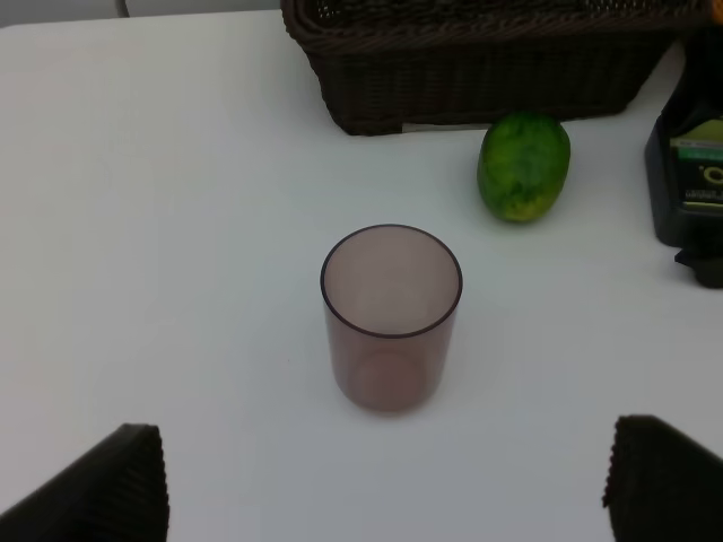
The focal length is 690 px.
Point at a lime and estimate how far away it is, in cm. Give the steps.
Pixel: (522, 166)
Edge pixels: (515, 223), (530, 113)
Apparent span = sqrt((530 - 515)^2 + (223 - 113)^2) = 111 px
True span: about 7.5 cm
Distance = focal length * true span / apparent span = 690 * 7.5 / 111 = 46.6 cm
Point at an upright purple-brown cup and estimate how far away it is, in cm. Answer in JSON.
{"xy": [392, 317], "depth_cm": 38.9}
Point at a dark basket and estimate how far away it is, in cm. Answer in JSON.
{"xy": [486, 68], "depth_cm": 49.9}
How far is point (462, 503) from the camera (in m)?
0.374
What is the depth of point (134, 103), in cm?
57.2
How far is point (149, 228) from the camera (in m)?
0.492
